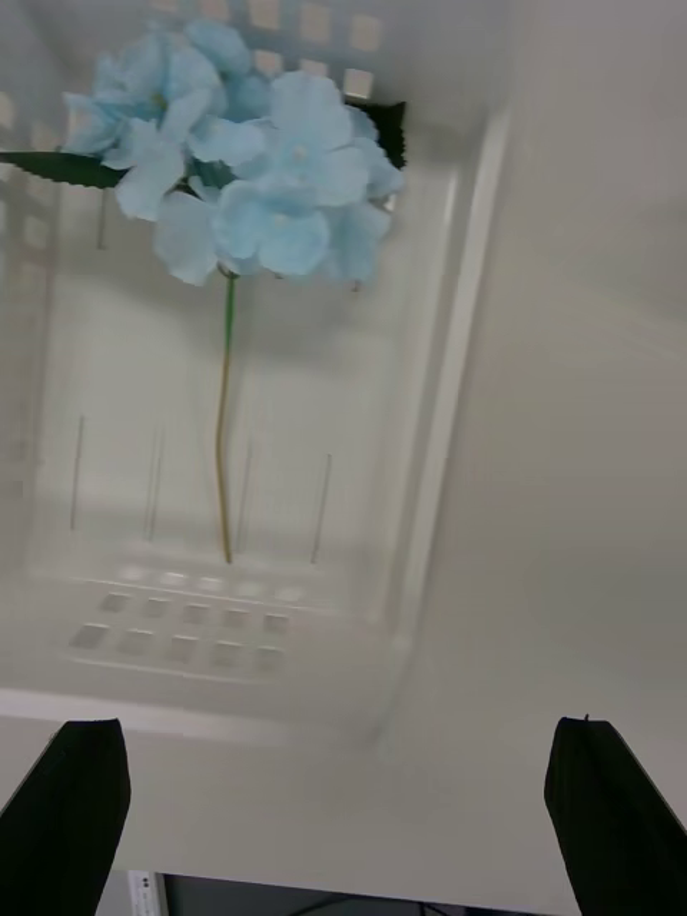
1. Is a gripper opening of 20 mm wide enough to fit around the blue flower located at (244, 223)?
nope
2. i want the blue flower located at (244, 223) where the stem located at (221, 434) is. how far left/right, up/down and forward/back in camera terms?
33 mm to the left, 89 mm down, 109 mm forward
